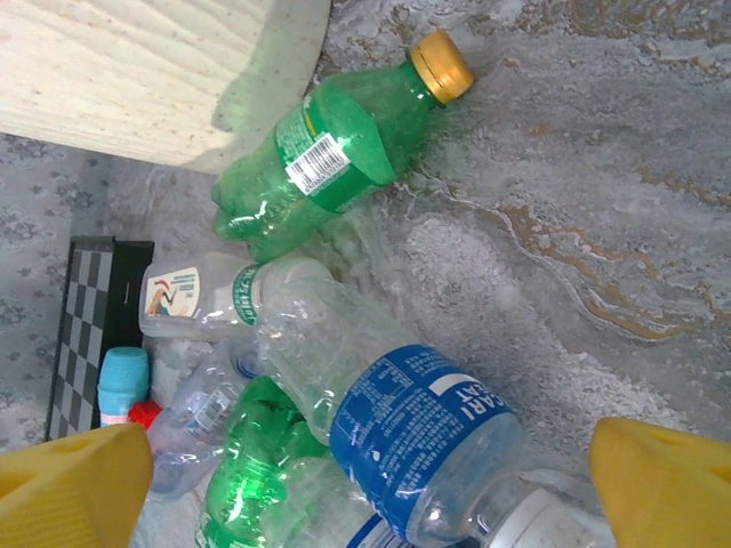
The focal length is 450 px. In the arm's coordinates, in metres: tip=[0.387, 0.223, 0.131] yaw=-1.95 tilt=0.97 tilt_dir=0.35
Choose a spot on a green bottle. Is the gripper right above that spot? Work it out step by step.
Green bottle: at (330, 154)
Where the gripper would land: (574, 407)
Error right in the image ≈ -0.079 m
Error up in the image ≈ 0.116 m
Image right, in the arm's axes = (cos(yaw), sin(yaw)) = (cos(-1.95), sin(-1.95)) = (-0.370, -0.929)
Image up, in the arm's axes = (-sin(yaw), cos(yaw)) = (0.929, -0.370)
Move = error right * image right + error up * image up = -0.079 * (-0.370, -0.929) + 0.116 * (0.929, -0.370) = (0.137, 0.030) m
New position = tip + move = (0.387, 0.223) + (0.137, 0.030) = (0.524, 0.253) m
Length of the move = sqrt(0.137^2 + 0.030^2) = 0.140 m
Lined up (within 0.02 m)? 0.140 >= 0.02, so no
